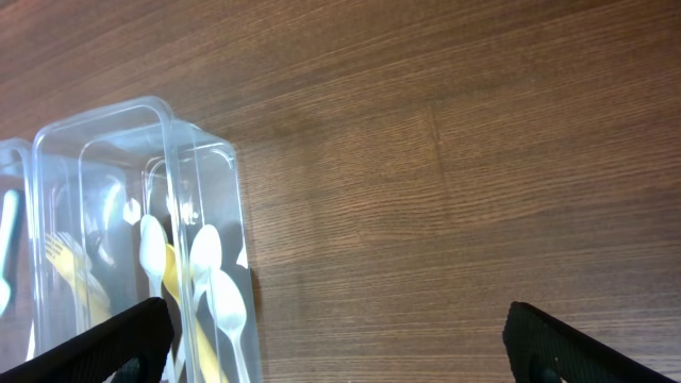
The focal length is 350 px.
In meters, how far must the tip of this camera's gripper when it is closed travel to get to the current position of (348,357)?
0.22

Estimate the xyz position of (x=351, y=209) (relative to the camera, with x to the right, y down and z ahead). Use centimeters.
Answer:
(1.2, 1.6, 29.5)

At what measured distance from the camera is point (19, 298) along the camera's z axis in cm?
39.6

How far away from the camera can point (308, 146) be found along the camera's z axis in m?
0.31

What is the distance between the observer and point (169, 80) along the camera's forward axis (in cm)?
35.6

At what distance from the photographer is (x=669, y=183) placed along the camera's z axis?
0.23 meters

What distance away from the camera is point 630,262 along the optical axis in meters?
0.24

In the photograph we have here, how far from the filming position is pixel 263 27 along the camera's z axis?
1.080 feet

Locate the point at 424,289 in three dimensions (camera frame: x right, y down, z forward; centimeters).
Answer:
(6.9, 7.9, 27.5)

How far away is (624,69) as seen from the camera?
0.25 metres

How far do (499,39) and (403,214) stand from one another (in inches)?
6.18

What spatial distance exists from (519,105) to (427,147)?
0.07 m

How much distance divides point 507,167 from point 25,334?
21.05 inches

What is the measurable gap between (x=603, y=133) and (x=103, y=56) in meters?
0.49

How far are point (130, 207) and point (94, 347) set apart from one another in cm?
33.8

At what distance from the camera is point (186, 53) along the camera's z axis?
352mm

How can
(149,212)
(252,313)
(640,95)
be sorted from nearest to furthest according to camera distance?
1. (640,95)
2. (252,313)
3. (149,212)

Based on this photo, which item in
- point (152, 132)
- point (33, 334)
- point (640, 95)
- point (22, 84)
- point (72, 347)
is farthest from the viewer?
point (22, 84)

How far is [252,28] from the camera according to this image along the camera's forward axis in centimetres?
33.2

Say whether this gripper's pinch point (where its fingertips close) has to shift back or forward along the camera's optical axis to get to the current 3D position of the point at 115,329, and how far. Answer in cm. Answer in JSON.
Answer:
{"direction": "back", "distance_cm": 2.3}

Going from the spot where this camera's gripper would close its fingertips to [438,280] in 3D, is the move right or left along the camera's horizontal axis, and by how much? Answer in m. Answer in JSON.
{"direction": "right", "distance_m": 0.080}

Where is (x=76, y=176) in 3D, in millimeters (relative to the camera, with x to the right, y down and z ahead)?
(-241, -13, 315)

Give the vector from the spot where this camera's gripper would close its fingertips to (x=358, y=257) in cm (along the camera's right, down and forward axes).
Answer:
(1.8, 2.2, 19.6)

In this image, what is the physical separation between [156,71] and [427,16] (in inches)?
10.88

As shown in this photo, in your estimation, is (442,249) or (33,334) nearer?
(442,249)

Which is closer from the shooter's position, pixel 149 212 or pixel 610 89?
pixel 610 89

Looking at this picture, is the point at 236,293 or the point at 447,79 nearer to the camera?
the point at 447,79
